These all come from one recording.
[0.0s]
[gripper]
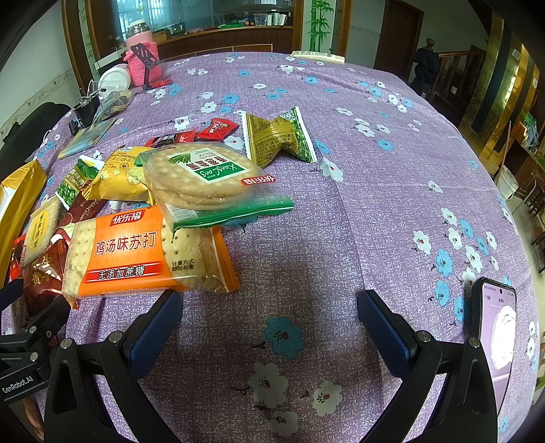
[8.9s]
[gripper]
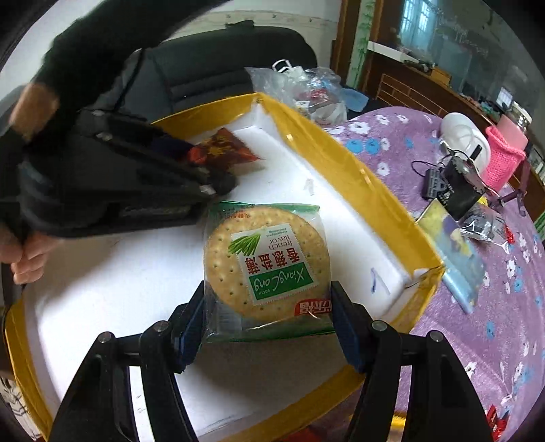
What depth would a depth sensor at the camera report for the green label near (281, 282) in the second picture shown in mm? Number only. 106
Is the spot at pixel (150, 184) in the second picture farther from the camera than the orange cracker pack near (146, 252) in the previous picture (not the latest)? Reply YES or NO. NO
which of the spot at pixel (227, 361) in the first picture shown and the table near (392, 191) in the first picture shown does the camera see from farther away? table near (392, 191) in the first picture shown
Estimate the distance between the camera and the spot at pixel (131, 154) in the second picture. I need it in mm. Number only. 72
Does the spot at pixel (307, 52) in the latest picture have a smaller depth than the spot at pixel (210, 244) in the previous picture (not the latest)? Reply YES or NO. NO
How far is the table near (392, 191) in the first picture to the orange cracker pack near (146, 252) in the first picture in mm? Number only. 189
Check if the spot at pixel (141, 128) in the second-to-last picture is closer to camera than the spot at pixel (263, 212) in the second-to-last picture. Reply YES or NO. NO
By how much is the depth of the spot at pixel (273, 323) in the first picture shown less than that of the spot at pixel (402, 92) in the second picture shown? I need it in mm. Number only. 641
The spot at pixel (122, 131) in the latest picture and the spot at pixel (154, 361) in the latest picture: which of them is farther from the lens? spot at pixel (122, 131) in the latest picture
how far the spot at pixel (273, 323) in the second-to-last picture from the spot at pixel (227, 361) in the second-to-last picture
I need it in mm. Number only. 32
